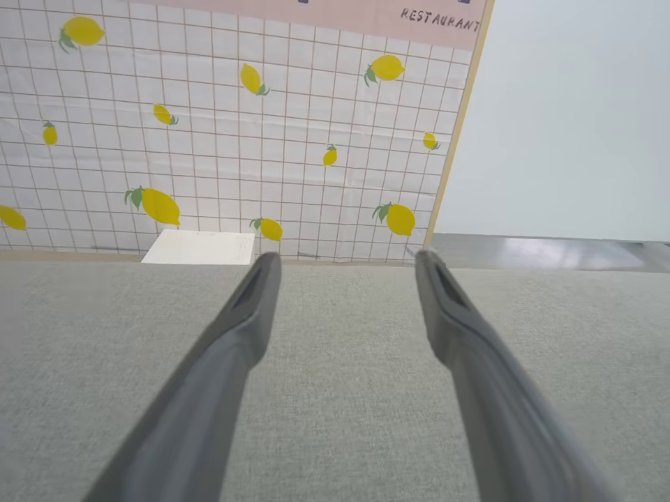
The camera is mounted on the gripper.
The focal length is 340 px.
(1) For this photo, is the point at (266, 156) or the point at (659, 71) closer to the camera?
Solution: point at (266, 156)
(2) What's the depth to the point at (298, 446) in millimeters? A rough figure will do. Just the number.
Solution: 185
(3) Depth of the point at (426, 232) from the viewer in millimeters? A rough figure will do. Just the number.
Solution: 928
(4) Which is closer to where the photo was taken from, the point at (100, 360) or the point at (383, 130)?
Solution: point at (100, 360)
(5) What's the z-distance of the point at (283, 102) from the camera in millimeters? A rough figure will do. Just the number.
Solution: 713
